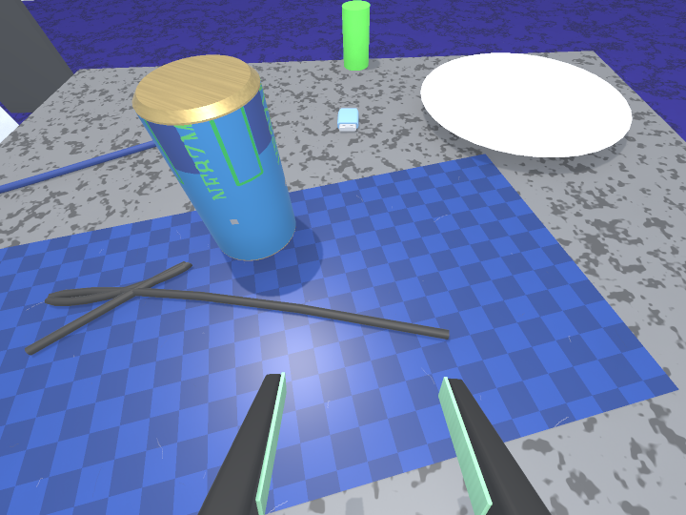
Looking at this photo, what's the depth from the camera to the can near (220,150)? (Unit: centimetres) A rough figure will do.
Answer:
The distance from the camera to the can near (220,150) is 16 cm.
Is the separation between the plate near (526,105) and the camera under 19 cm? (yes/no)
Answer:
no
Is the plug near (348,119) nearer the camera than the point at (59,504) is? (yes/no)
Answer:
no
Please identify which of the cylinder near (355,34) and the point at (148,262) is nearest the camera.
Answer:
Between the point at (148,262) and the cylinder near (355,34), the nearer to the camera turns out to be the point at (148,262).
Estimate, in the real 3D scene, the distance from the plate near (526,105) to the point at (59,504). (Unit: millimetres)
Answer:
Straight-line distance, the plate near (526,105) to the point at (59,504): 496 mm.
